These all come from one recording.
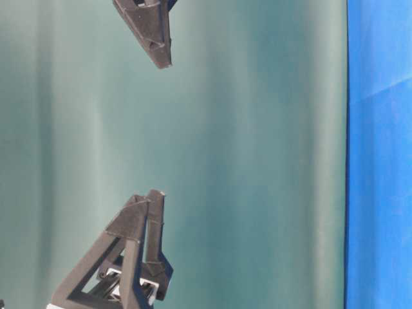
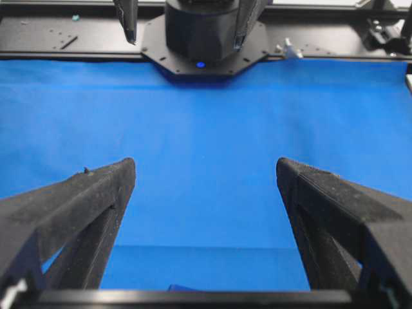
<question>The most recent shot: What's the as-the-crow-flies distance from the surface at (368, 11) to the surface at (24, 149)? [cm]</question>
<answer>Close to 64.5 cm.</answer>
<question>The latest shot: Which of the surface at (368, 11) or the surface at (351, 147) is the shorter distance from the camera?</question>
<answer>It looks like the surface at (351, 147) is nearer.</answer>
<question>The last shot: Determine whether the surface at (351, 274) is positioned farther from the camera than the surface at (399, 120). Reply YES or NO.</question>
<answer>NO</answer>
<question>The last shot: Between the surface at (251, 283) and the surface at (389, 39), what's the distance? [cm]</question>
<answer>About 52.1 cm, straight-line.</answer>
